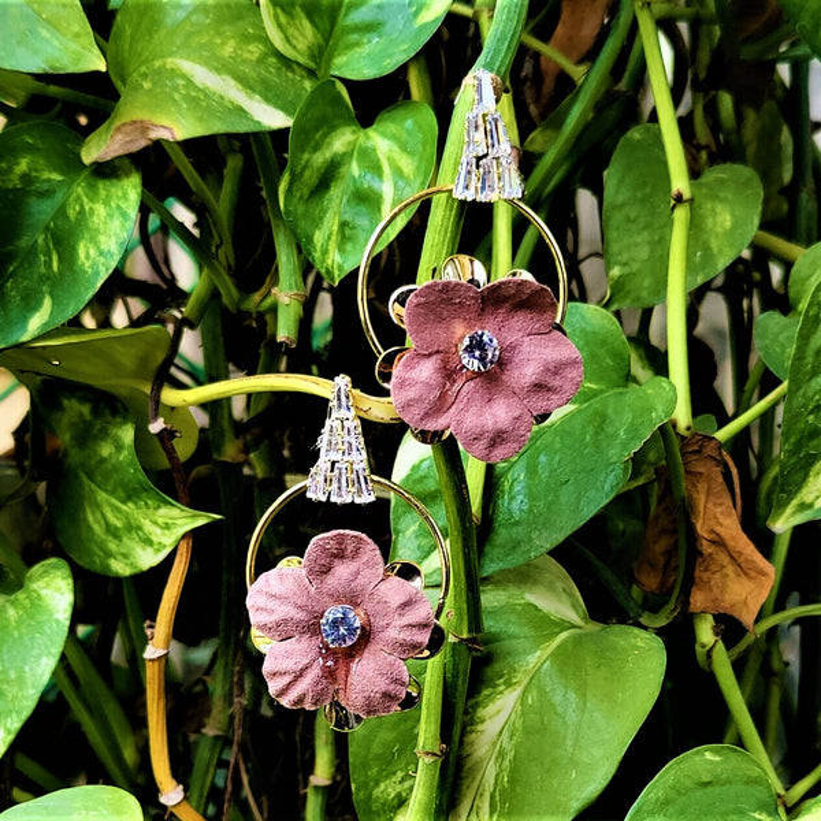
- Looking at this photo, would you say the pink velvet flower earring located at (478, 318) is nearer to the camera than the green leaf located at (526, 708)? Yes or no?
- Yes
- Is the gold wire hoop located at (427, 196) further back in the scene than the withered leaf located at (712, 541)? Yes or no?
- No
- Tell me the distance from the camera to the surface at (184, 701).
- 33.9 centimetres
